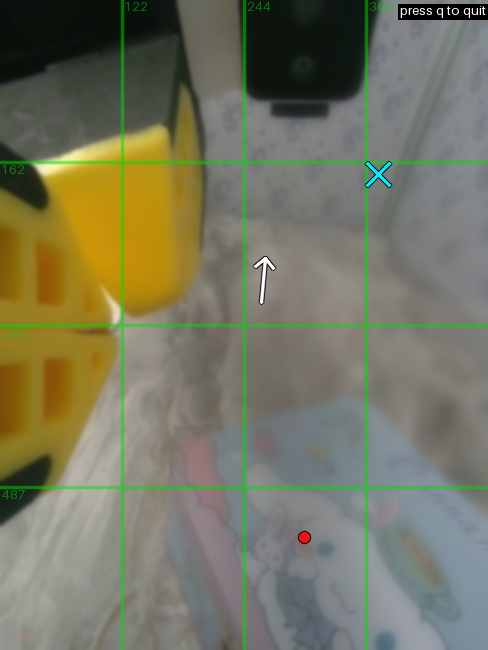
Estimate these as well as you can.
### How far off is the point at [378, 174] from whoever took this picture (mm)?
788

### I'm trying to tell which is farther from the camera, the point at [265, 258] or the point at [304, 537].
point at [265, 258]

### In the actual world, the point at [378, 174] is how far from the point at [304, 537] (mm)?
776

